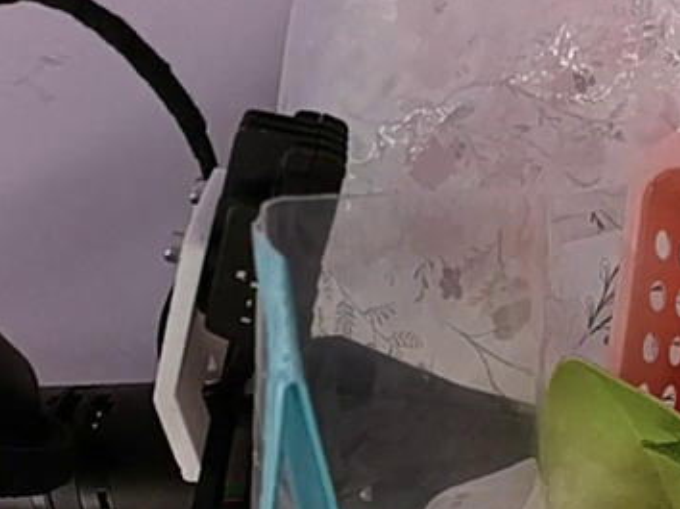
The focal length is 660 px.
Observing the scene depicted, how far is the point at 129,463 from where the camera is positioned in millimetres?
181

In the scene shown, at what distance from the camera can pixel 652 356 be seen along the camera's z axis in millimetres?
170

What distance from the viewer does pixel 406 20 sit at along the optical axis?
425 millimetres

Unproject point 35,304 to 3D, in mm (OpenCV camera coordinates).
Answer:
(-263, 43, 524)

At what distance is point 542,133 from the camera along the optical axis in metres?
0.311

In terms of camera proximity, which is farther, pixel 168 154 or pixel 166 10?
pixel 168 154

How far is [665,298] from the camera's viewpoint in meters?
0.172

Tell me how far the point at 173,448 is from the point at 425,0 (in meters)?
0.342

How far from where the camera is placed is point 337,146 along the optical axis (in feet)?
0.472

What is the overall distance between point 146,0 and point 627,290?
0.446 m

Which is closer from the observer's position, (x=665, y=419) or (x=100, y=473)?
(x=665, y=419)

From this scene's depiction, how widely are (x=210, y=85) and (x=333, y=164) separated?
424 millimetres

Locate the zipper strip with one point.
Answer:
[298, 429]

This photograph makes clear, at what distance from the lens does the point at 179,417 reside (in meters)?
0.164

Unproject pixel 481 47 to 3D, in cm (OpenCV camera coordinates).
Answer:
(8.1, -11.9, 35.8)

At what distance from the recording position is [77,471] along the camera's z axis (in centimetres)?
18.3

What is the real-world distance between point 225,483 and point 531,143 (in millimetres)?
229

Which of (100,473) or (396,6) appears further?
(396,6)
